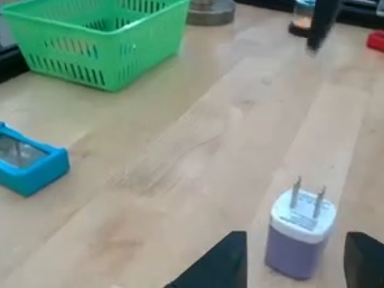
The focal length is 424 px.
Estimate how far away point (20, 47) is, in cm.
35.6
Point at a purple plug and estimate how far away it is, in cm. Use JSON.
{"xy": [300, 227], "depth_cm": 19.8}
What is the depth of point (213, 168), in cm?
28.6
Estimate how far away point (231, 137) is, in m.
0.323
